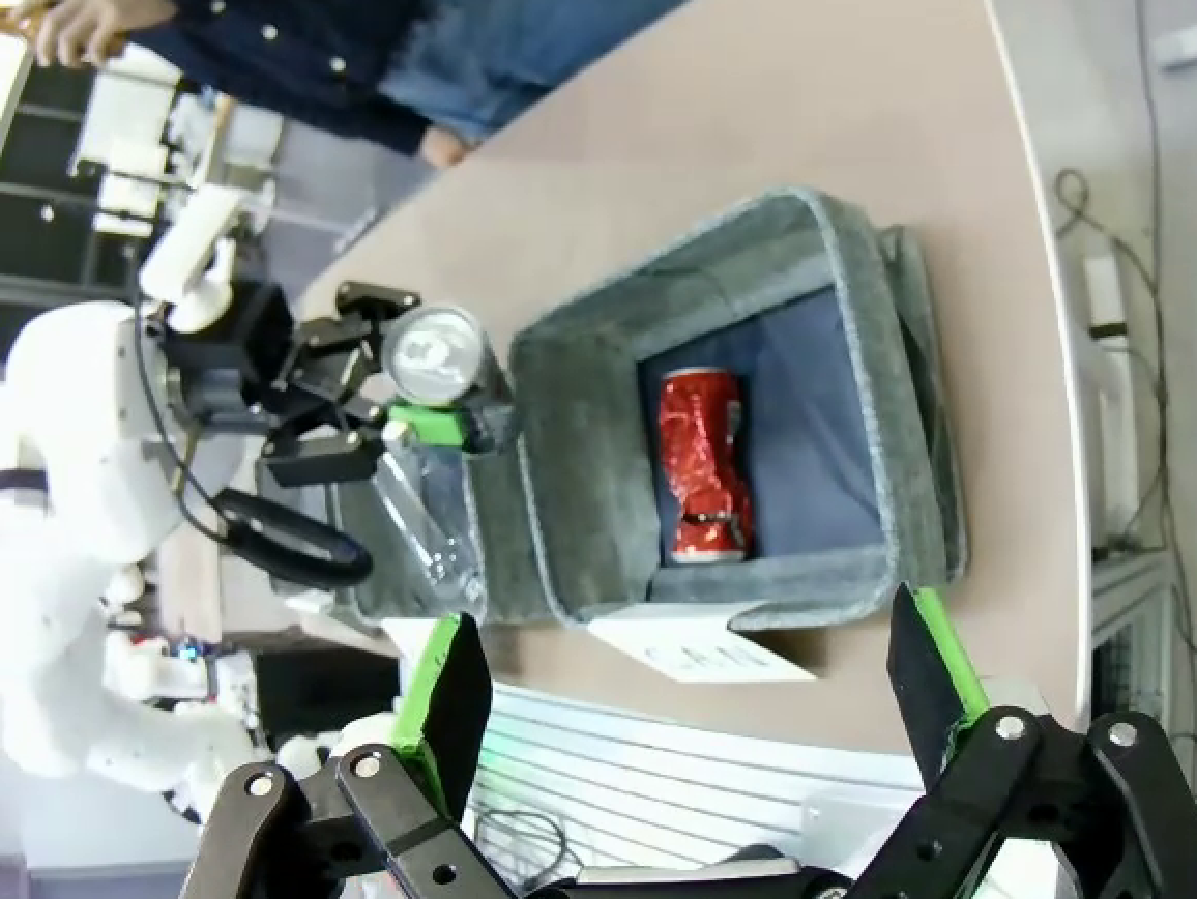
[request] For a 0.11m opening, is the red can at pixel x=703, y=462 narrow enough? Reply YES or NO.
[reply] YES
[request] Estimate the distance from the camera to the red can at pixel x=703, y=462. In meters, please.
[reply] 0.489m
[request] Can you tell me whether the dark can at pixel x=438, y=355 or the basket is closer to the camera?
[reply] the dark can
[request] What's the spatial distance between the dark can at pixel x=438, y=355 and the basket at pixel x=601, y=473 in meters?
[reply] 0.237m
